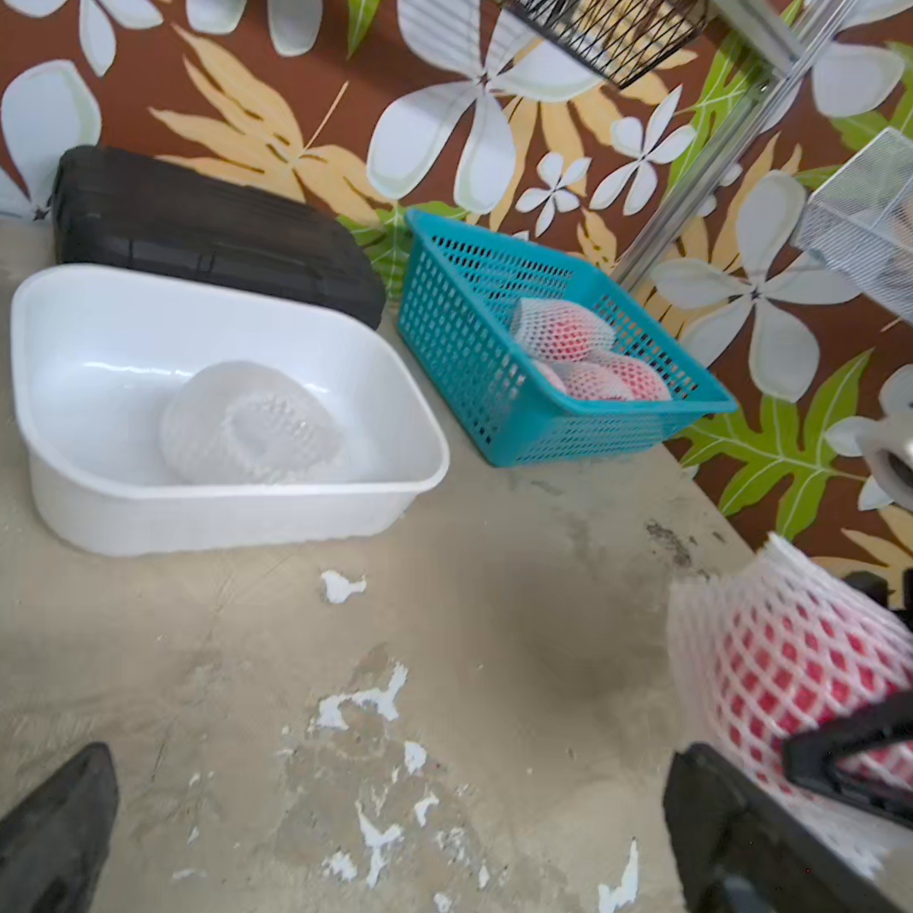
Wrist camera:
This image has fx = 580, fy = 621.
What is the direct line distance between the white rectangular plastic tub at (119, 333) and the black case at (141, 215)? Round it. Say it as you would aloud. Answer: Eight centimetres
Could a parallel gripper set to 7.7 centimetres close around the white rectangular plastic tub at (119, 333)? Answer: No
